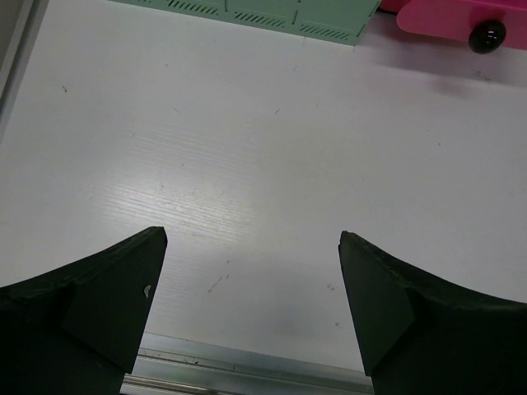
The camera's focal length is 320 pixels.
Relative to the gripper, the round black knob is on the right.
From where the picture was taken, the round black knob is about 12.2 in away.
